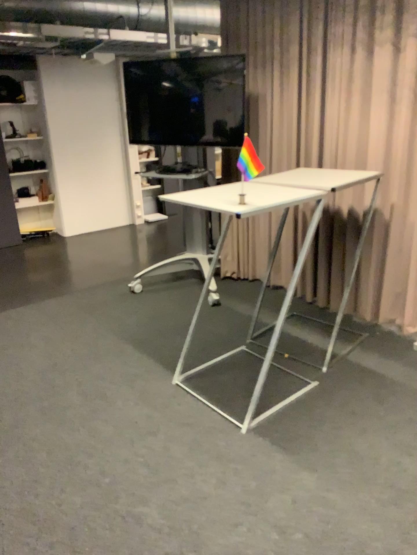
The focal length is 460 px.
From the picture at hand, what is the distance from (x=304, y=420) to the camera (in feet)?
7.52

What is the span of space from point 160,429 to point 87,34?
3.56 metres

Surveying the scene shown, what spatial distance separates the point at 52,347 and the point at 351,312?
2.10m

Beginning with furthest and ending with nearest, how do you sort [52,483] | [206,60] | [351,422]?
[206,60] → [351,422] → [52,483]

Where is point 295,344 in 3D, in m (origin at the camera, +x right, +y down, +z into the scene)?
(0.58, 0.48, 3.02)

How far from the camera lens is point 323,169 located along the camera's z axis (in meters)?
3.18

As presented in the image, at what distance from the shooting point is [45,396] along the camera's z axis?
8.48 feet

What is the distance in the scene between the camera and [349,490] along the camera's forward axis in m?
1.87

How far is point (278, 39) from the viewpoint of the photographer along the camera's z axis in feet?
10.9

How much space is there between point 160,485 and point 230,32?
333 centimetres

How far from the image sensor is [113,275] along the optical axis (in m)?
4.44

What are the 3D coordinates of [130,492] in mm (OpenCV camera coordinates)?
(-321, 919, 1910)

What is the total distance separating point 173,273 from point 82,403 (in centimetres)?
203

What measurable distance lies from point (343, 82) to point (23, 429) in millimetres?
2804

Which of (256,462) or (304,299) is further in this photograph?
(304,299)

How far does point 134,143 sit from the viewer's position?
12.5ft

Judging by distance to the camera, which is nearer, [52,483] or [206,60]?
[52,483]

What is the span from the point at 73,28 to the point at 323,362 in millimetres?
3527

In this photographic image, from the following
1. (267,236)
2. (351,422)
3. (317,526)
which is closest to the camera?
(317,526)

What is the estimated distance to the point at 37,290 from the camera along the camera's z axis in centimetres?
413

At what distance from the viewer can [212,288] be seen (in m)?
2.60

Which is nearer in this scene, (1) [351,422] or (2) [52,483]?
(2) [52,483]

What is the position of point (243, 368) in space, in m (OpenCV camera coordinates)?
(0.22, 0.59, 2.81)
